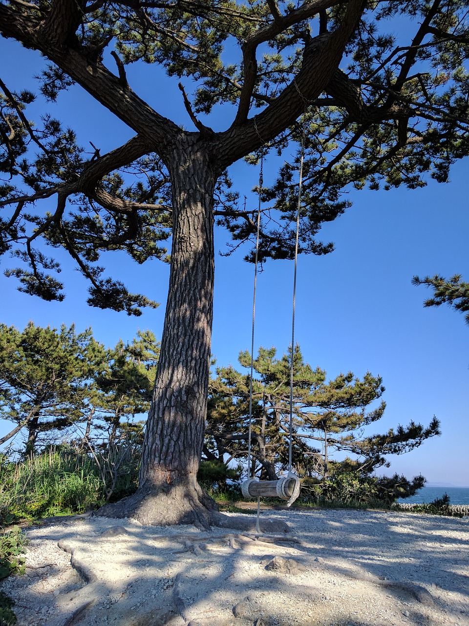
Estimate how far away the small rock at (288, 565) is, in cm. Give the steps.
Endpoints: (268, 562), (306, 570)
Physical size ≈ 20.2 cm
Apparent size = √((306 - 268)² + (570 - 562)²) = 39 px
Focal length ≈ 420 px
Distance = focal length × physical size / apparent size = 420 × 20.2 / 39 = 217.5 cm
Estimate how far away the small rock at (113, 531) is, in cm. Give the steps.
Endpoints: (101, 534), (125, 529)
Physical size ≈ 17.4 cm
Apparent size = √((125 - 101)² + (534 - 529)²) = 25 px
Distance = focal length × physical size / apparent size = 420 × 17.4 / 25 = 292.3 cm
